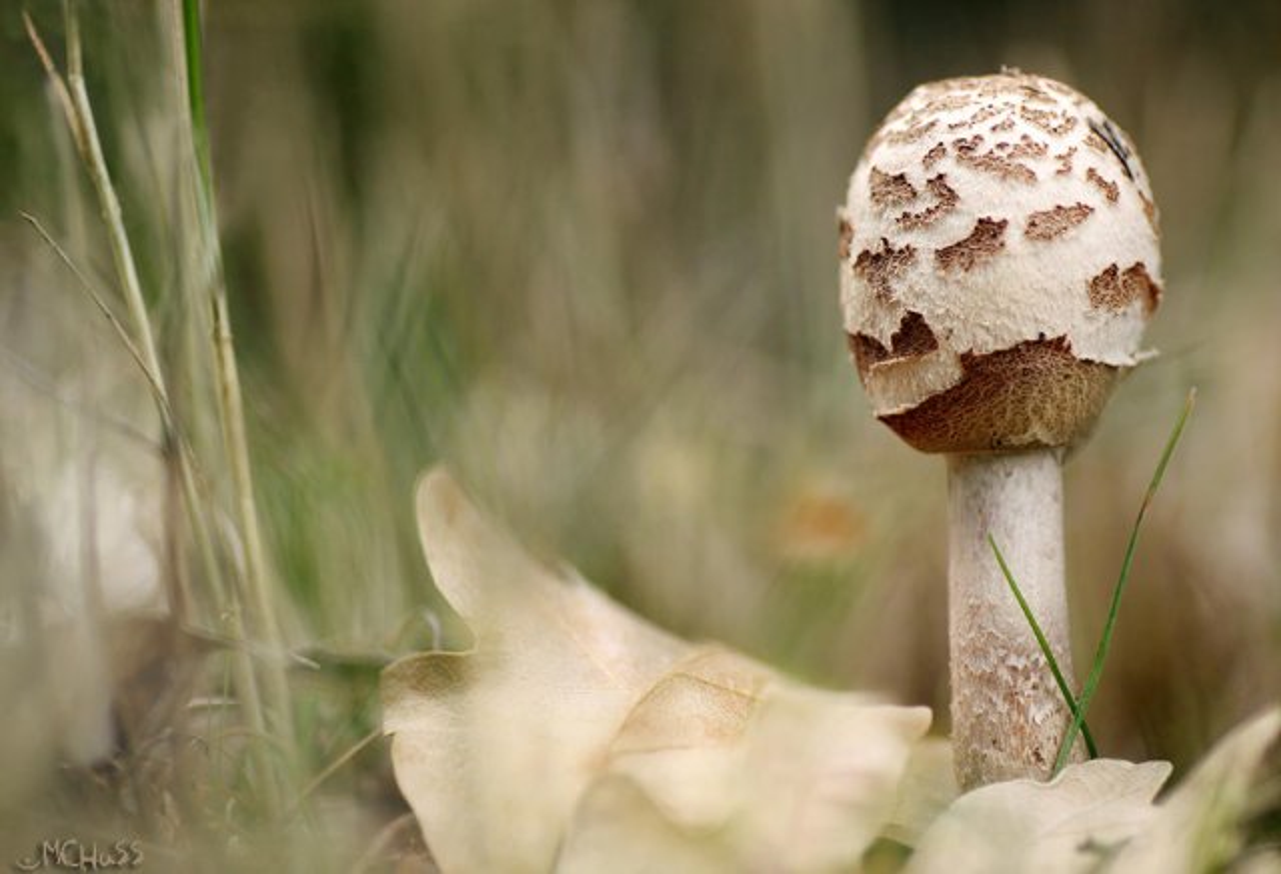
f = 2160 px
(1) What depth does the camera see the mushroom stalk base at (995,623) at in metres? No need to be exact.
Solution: 0.35 m
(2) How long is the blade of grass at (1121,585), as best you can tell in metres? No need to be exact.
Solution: 0.06 m
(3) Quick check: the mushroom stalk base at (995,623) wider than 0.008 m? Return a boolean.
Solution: True
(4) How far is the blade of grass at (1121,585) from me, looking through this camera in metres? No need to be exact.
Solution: 0.32 m
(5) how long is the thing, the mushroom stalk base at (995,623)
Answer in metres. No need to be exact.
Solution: 0.05 m
